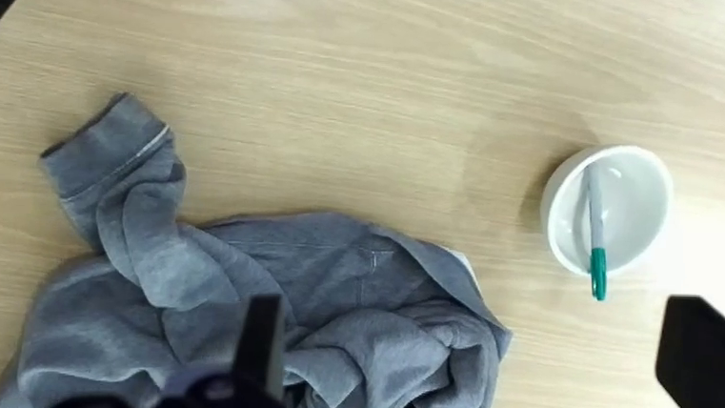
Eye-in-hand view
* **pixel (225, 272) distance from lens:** 614 millimeters
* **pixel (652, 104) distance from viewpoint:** 712 millimeters
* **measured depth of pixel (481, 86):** 658 millimeters
